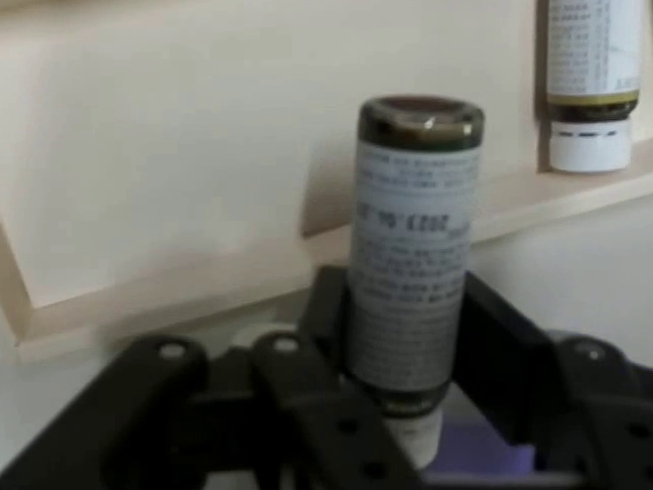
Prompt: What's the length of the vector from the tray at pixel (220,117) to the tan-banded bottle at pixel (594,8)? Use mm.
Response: 103

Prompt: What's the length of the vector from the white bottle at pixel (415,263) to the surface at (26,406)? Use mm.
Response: 135

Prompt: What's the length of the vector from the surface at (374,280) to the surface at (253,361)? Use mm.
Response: 35

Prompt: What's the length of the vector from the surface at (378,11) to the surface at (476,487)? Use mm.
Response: 145

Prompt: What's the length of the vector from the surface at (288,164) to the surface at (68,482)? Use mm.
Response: 135

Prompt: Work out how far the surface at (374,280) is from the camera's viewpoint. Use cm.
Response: 14.7

